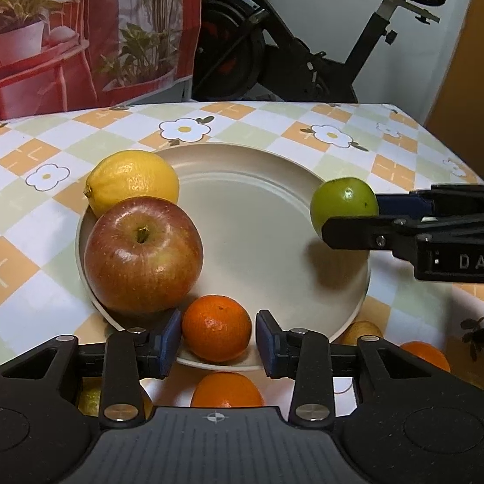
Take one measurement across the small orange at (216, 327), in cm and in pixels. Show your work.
True size ≈ 3.5 cm
Edges: (216, 295), (216, 363)
Size in pixels = 363 - 295 = 68 px
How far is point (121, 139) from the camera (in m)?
0.322
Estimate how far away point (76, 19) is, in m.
0.656
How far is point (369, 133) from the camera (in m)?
0.398
